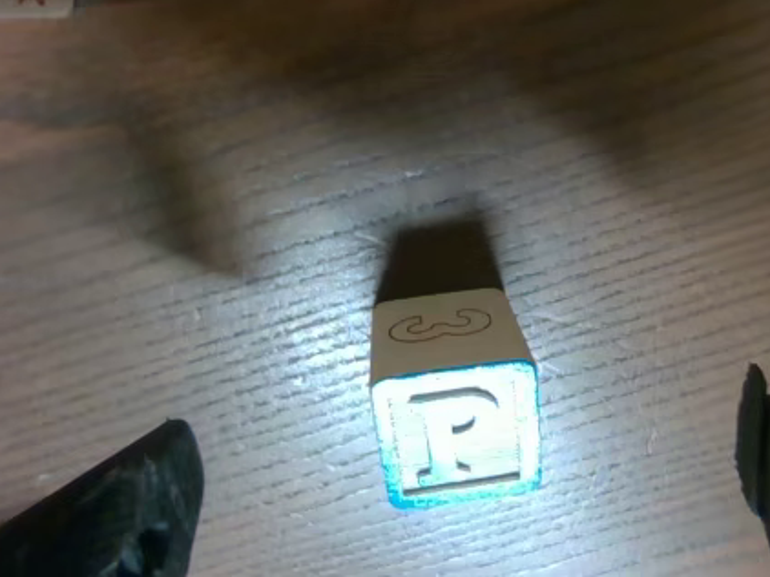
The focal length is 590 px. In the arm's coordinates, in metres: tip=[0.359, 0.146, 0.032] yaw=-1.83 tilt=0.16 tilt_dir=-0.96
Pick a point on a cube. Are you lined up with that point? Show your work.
Cube: pixel (455, 375)
Spot straight below the gripper: (451, 415)
Gap right in the picture ≈ 0.001 m
Gap up in the picture ≈ 0.009 m
Picture right, in the arm's axes = (cos(yaw), sin(yaw)) = (cos(-1.83), sin(-1.83)) = (-0.256, -0.967)
Picture up, in the arm's axes = (-sin(yaw), cos(yaw)) = (0.967, -0.256)
Move = gap right × picture right + gap up × picture up = 0.001 × (-0.256, -0.967) + 0.009 × (0.967, -0.256) = (0.008, -0.003) m
New position = tip + move = (0.359, 0.146) + (0.008, -0.003) = (0.367, 0.143) m
Distance to move = √(0.008² + (-0.003)²) = 0.009 m
Lined up (within 0.02 m)? 0.009 < 0.02, so yes
